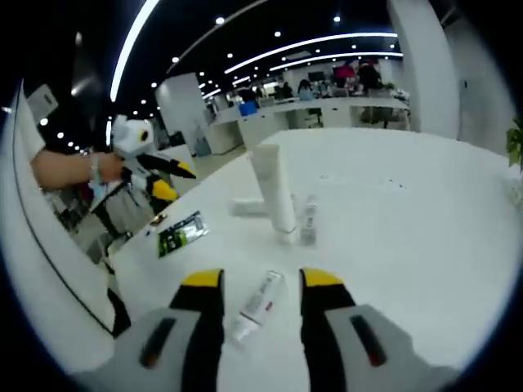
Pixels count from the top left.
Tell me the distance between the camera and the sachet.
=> approx. 42.6 centimetres
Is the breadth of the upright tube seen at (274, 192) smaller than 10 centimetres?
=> yes
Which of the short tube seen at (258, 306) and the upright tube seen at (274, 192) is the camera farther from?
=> the upright tube
